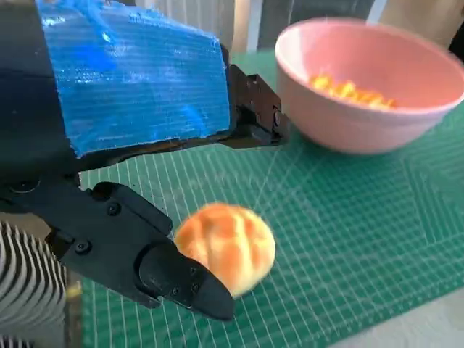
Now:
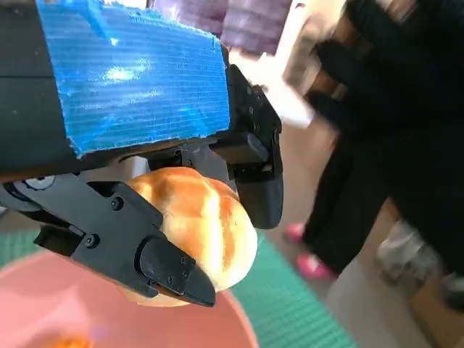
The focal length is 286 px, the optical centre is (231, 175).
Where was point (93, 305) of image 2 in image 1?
[316, 70]
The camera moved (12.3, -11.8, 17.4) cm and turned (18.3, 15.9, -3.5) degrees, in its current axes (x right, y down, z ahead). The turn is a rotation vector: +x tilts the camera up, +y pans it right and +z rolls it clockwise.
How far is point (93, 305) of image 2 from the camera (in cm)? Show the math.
Same point in image 1: (316, 70)
Lens distortion: small
Corrected for the turn = (316, 70) rotated by (-18.3, -15.9, 3.5) degrees = (234, 171)
Shift in x = 234 - 93 = 141 px
Pixels from centre = 234 - 231 = 3 px
Depth = (focal length * move right - pixels from centre * move ahead) / shift = (286 * 12.3 - 3 * 17.4) / 141 = (3517.8 - 52.2) / 141 = 3465.6 / 141 = 24.6 cm
